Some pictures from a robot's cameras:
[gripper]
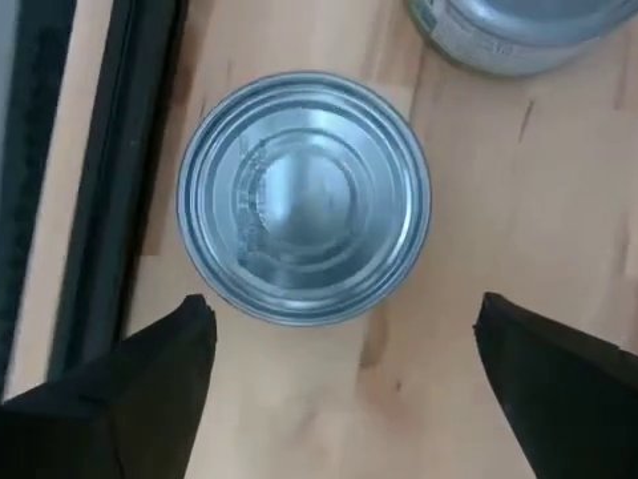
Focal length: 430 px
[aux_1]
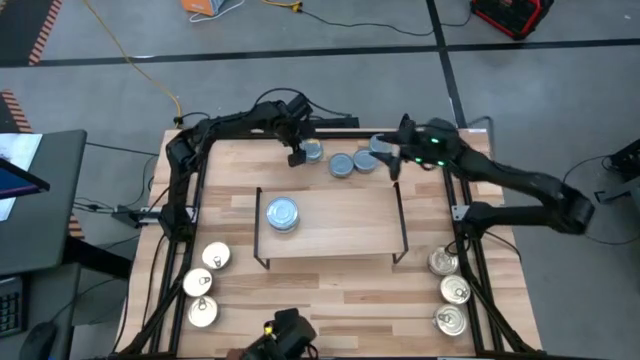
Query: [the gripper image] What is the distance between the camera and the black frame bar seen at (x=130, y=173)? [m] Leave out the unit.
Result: 0.164
